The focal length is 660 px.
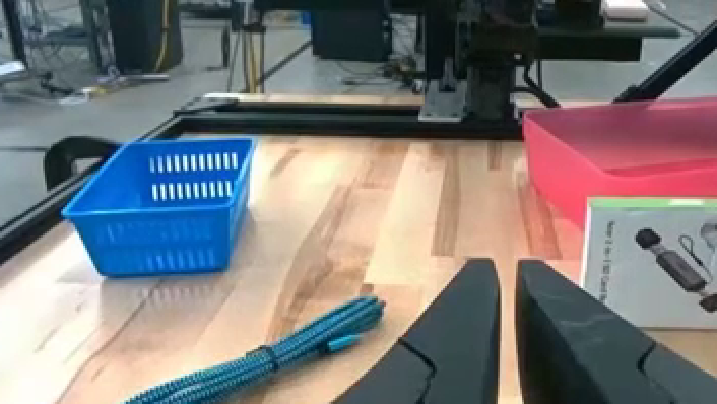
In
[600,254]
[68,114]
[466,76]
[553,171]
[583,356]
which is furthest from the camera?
[68,114]

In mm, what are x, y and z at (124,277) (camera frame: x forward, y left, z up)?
(586, 193, -62)

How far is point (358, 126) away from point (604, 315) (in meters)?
0.807

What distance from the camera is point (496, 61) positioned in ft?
2.556

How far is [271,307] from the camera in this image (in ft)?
1.736

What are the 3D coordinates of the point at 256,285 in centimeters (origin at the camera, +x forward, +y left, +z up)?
(56.1, 8.1, -6.8)

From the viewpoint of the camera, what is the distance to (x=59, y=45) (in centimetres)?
422.8

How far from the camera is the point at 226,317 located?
20.56 inches

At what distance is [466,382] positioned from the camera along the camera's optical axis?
0.065 m

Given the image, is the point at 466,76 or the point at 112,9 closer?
the point at 466,76

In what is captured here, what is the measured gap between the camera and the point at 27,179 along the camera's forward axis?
2.607 meters

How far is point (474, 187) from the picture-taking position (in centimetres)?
69.7

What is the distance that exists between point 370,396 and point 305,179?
2.245ft

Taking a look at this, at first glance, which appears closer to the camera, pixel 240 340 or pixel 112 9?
pixel 240 340

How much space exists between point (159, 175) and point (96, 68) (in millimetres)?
3560

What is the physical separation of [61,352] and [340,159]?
386 millimetres

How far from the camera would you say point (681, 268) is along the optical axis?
0.422 meters

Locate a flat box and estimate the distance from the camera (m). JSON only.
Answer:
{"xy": [681, 258], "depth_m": 0.419}
